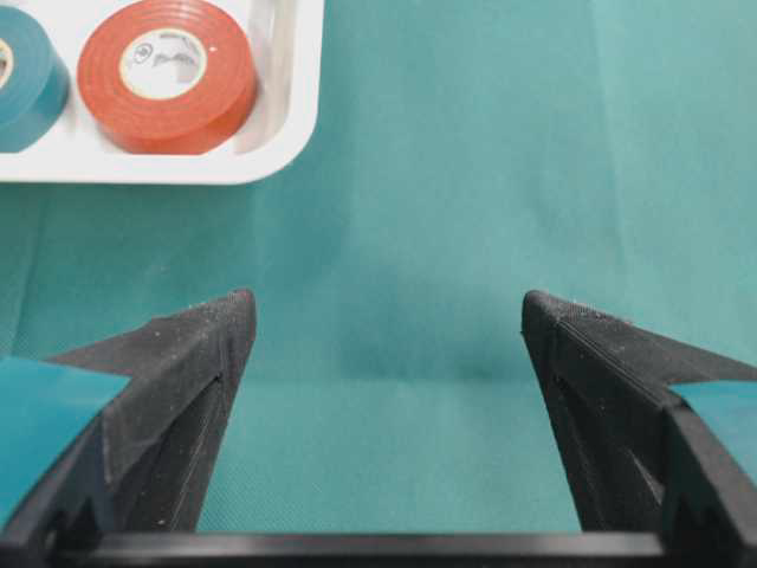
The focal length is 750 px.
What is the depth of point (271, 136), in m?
0.314
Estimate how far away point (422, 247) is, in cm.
30.7
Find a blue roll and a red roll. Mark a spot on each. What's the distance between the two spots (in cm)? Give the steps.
Blue roll: pixel (36, 82), depth ≈ 31.7 cm
Red roll: pixel (167, 68), depth ≈ 33.5 cm
Difference in the image plane ≈ 5.2 cm
Depth difference = 33.5 - 31.7 = 1.8 cm
Straight-line distance = sqrt(difference in the image plane^2 + depth difference^2) = sqrt(5.2^2 + 1.8^2) = 5.5 cm
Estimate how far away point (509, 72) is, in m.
0.340
